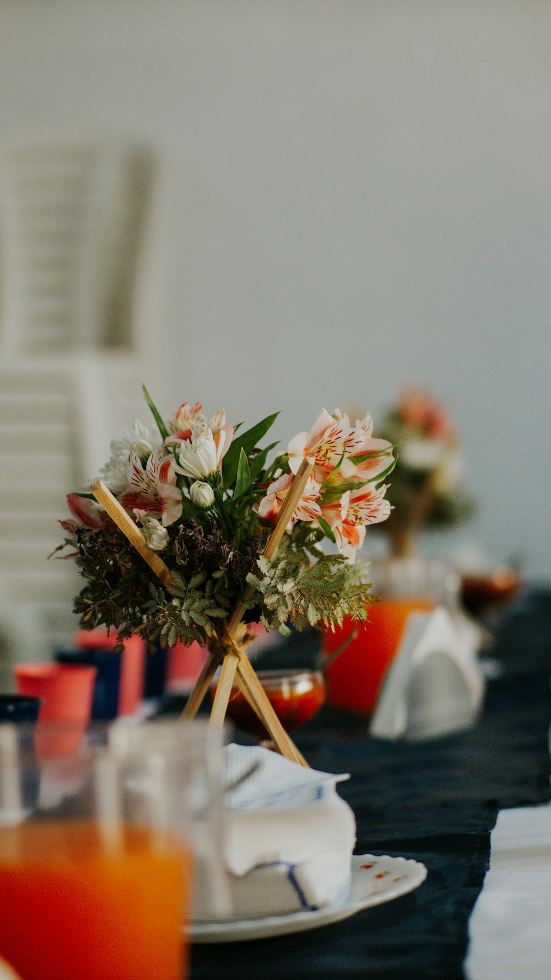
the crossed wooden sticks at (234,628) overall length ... 23 cm
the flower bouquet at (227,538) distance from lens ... 103 cm
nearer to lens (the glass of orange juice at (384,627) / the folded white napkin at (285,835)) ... The folded white napkin
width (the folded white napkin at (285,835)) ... 10 cm
